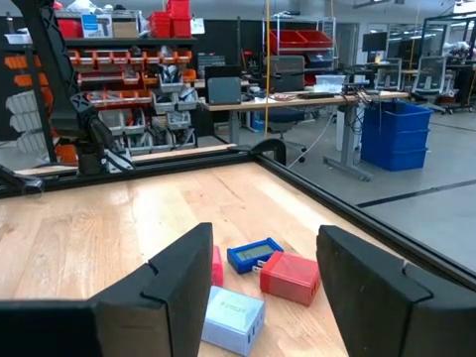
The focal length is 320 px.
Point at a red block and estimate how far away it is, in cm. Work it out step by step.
Position in the image: (291, 276)
Edges: (283, 298), (296, 255)
Apparent size = √((296 - 283)² + (298 - 255)²) = 45 px
Actual size ≈ 4.8 cm
Distance from the camera = focal length × actual size / apparent size = 320 × 4.8 / 45 = 34.1 cm
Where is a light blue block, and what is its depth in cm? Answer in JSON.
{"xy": [233, 317], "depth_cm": 27.7}
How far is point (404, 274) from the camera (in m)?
0.068
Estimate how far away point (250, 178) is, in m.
0.669
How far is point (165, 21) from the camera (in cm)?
205.8
